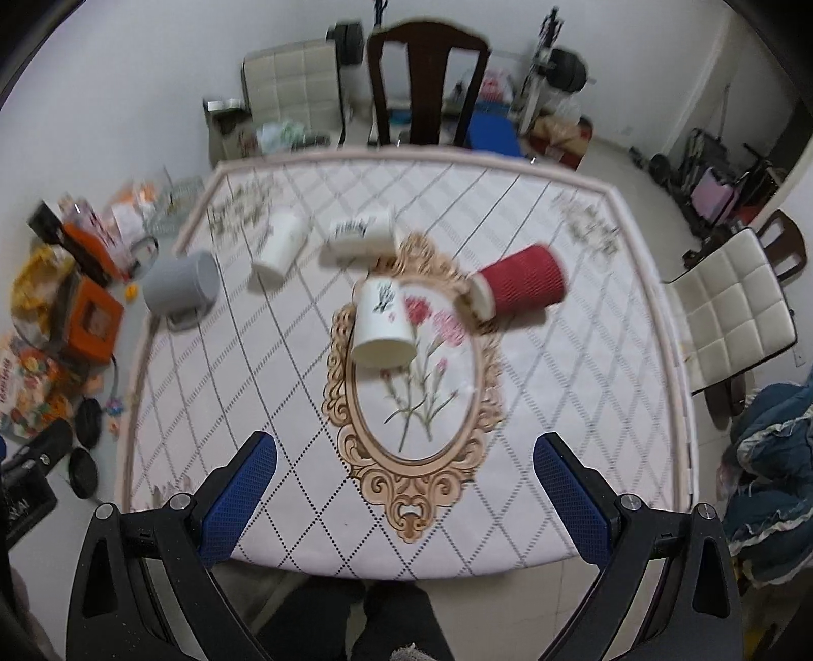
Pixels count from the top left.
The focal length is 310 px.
To place the red paper cup seen at <526, 280> at the white paper cup seen at <382, 333>, which direction across the image would it travel, left or right?
Answer: left
Considering only width, is the white paper cup seen at <382, 333> too wide to pass between fingers opened to 3 centimetres? Yes or no?
Answer: yes
